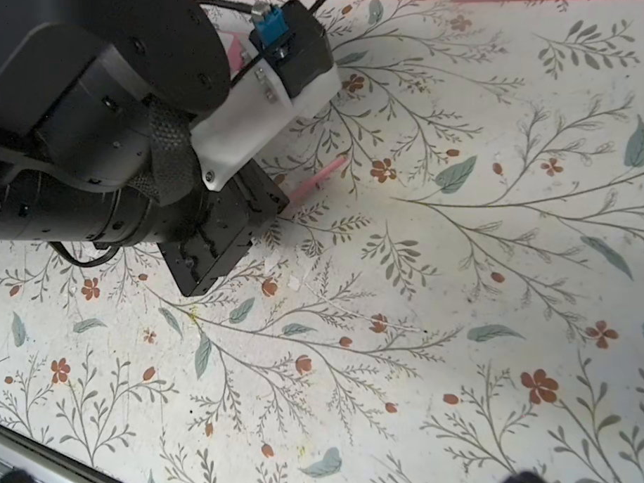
Input: How far back from the surface at x=588, y=437 is the surface at x=460, y=87 along the optical axis (cm)? Just the number.
Output: 7.3
Input: Estimate how far from the lens the surface at x=230, y=187 is. Report lengths in cm. Just the number.
Output: 24.9
Input: How much is the distance from the surface at x=60, y=412 to the surface at x=583, y=61 (cm)? Just the number.
Output: 45.1
Input: Kindly provide the distance between the surface at x=230, y=187 and the surface at x=588, y=437. Report lengths in cm. Just the number.
Output: 24.0
Input: Taking depth into account, what's the distance between the surface at x=460, y=87 and the surface at x=488, y=131 (cm)? Just the number.
Output: 3.9
